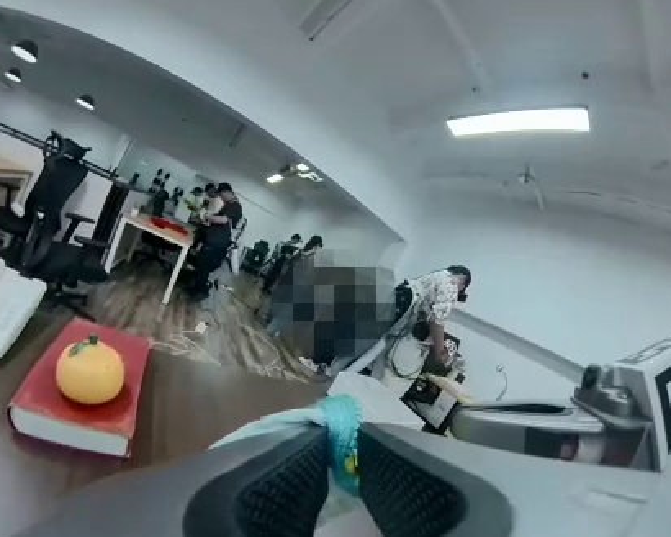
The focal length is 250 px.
<question>In this image, is the spot at pixel [257, 107] over 17 feet away from the camera? True or false?</question>
<answer>false</answer>
<question>what is distance of the spot at pixel [301, 115] to the camera</question>
<answer>8.5 feet</answer>
<question>Check if the spot at pixel [138, 167] is closer to camera than the spot at pixel [282, 192]. True or false?</question>
<answer>true</answer>
